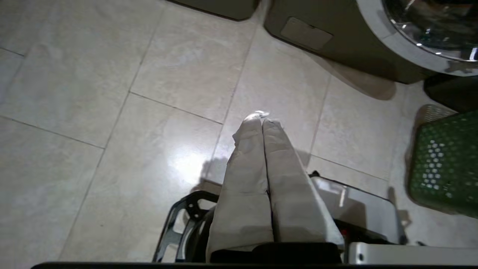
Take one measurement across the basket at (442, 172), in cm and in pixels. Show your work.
True span: about 32.0 cm
Edge pixels: (442, 118), (442, 211)
Apparent span = 211 - 118 = 93 px
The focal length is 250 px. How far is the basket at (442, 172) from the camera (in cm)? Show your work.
Depth = focal length * true span / apparent span = 250 * 32.0 / 93 = 86.0 cm
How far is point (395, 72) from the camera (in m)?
0.920
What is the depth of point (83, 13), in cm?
84.7
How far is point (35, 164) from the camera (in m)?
0.762
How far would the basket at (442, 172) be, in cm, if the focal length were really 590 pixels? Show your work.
Depth = focal length * true span / apparent span = 590 * 32.0 / 93 = 203.0 cm
